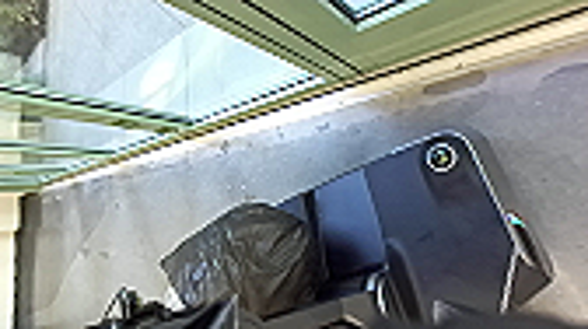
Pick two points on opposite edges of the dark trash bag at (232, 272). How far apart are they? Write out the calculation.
Actual size ≈ 28.5 cm
Edges: (183, 298), (308, 235)
Size in pixels = √((308 - 183)² + (298 - 235)²) = 140 px
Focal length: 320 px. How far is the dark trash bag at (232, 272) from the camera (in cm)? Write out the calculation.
Distance from the camera = focal length · actual size / size in pixels = 320 · 28.5 / 140 = 65.1 cm
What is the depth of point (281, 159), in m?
1.253
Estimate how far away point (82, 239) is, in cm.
260.0
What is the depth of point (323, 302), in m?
0.606
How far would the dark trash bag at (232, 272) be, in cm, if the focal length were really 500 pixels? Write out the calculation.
Distance from the camera = focal length · actual size / size in pixels = 500 · 28.5 / 140 = 101.8 cm
